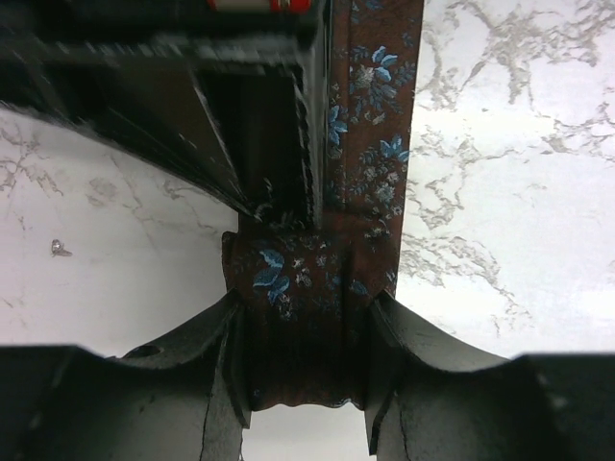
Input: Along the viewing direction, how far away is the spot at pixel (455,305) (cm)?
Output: 16.7 centimetres.
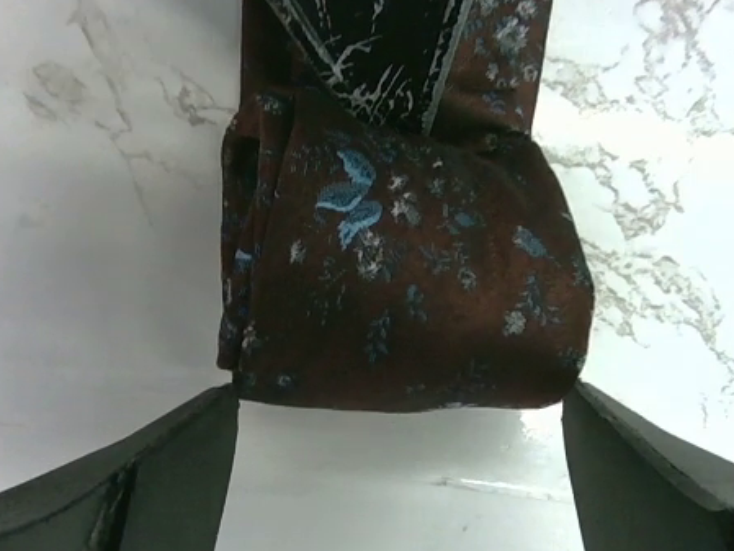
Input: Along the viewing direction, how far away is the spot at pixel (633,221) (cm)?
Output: 16.2 centimetres.
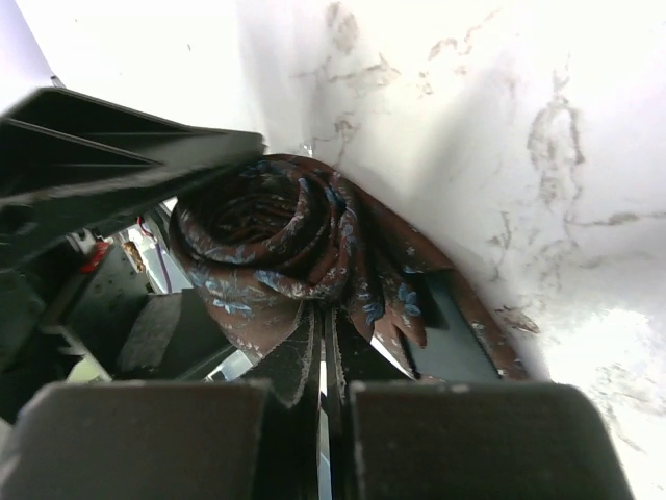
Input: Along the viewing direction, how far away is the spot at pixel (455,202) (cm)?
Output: 11.2 centimetres.
